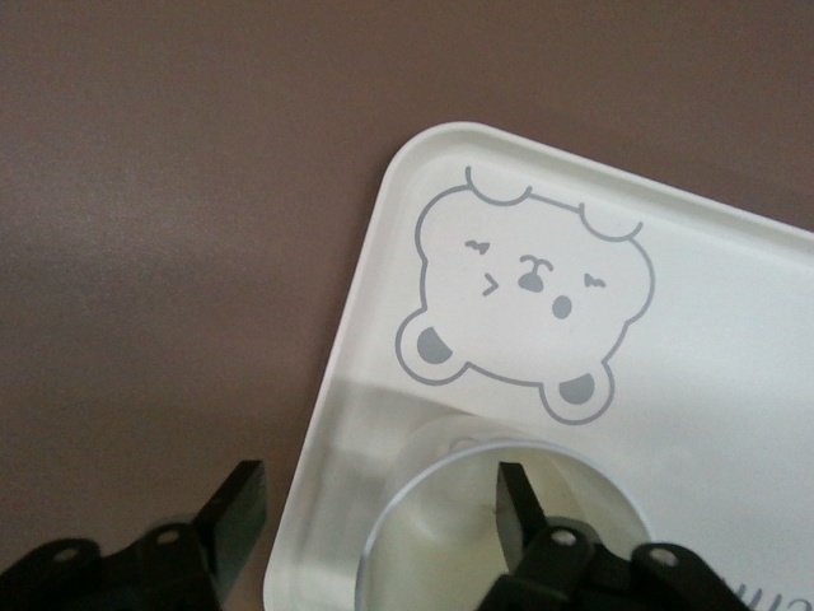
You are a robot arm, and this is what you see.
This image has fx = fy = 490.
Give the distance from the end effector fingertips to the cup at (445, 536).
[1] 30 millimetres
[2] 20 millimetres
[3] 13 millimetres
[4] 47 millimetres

[4] 47 millimetres

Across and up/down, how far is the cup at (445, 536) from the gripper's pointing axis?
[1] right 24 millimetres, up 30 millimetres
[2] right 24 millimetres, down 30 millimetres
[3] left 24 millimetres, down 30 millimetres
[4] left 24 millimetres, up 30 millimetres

[2] right 24 millimetres, down 30 millimetres

